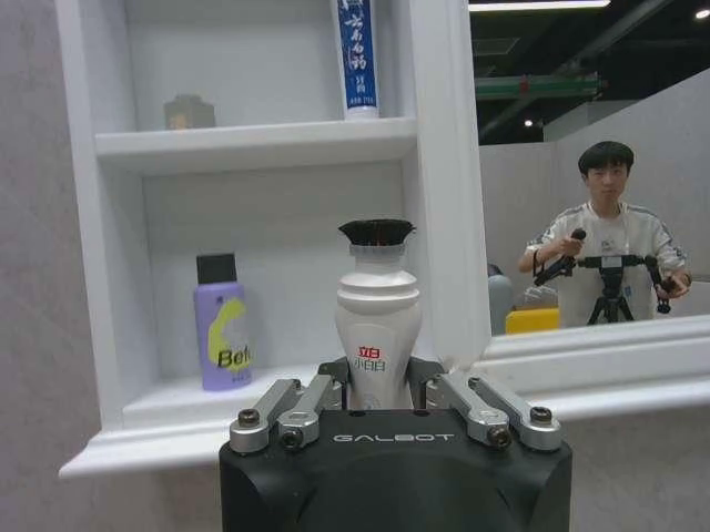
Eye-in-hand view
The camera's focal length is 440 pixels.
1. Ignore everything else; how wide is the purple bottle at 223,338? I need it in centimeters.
4.0
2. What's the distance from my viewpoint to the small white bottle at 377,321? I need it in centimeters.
20.6
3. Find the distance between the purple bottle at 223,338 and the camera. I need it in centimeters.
37.8
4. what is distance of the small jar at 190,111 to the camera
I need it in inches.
15.1
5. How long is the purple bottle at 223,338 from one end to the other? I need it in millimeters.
117
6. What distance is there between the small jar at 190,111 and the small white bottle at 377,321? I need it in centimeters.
29.1
